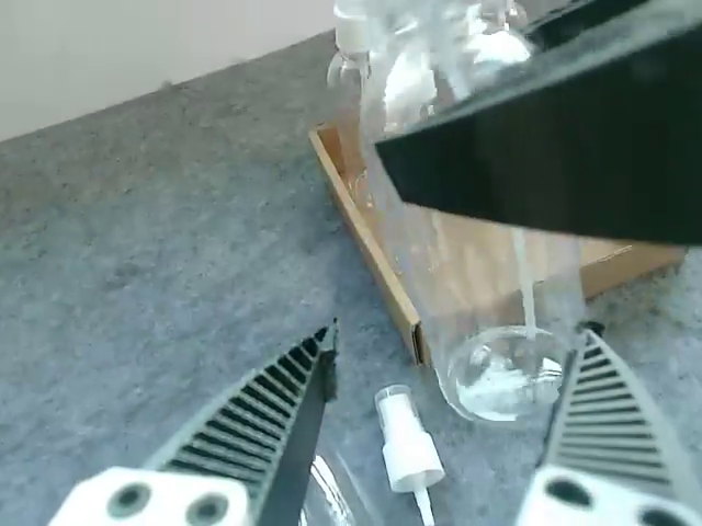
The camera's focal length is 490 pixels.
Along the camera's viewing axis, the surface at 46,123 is 16.3 in out.
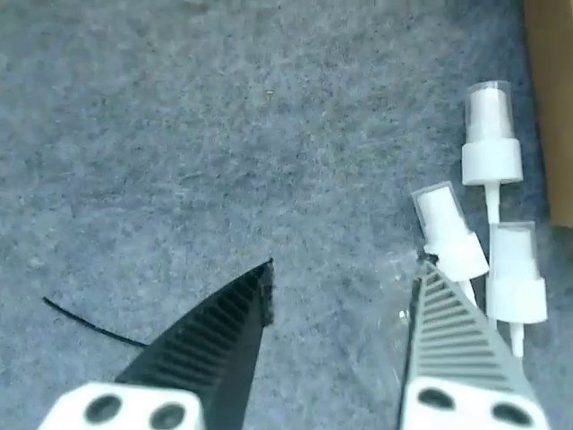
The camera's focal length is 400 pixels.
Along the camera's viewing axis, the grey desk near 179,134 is 8.0 in out.
